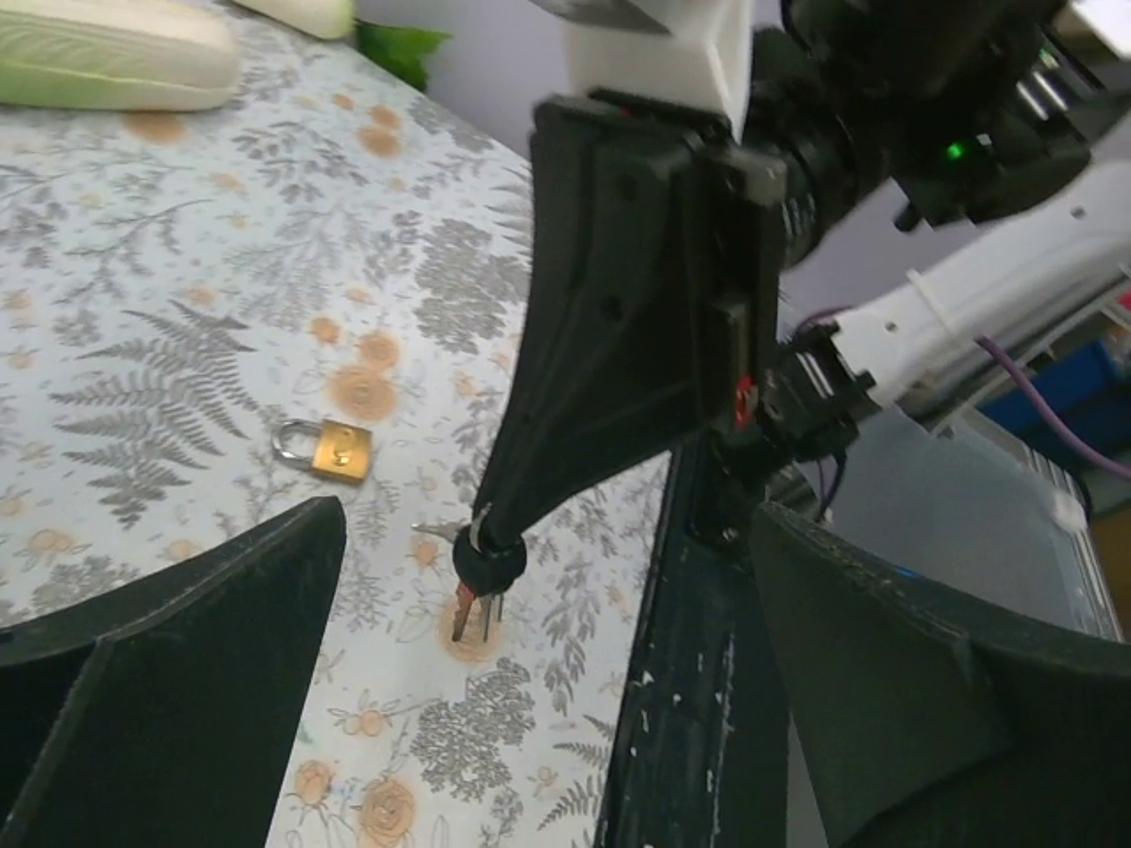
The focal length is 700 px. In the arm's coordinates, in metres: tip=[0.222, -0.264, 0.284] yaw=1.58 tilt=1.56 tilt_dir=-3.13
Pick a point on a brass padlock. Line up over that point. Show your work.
Brass padlock: at (343, 449)
Spot straight below the gripper: (307, 772)
Error right in the picture ≈ -0.021 m, after correcting for the viewing angle (in raw pixels, the point is right of the landing spot)
Error up in the picture ≈ 0.176 m
Picture right, in the arm's axes = (cos(yaw), sin(yaw)) = (cos(1.58), sin(1.58)) = (-0.009, 1.000)
Picture up, in the arm's axes = (-sin(yaw), cos(yaw)) = (-1.000, -0.009)
Move = error right × picture right + error up × picture up = -0.021 × (-0.009, 1.000) + 0.176 × (-1.000, -0.009) = (-0.176, -0.023) m
Goal = tip + move = (0.222, -0.264) + (-0.176, -0.023) = (0.046, -0.287) m
Distance to move = √((-0.176)² + (-0.023)²) = 0.177 m
Lined up before moving (within 0.02 m)? 0.177 ≥ 0.02, so no
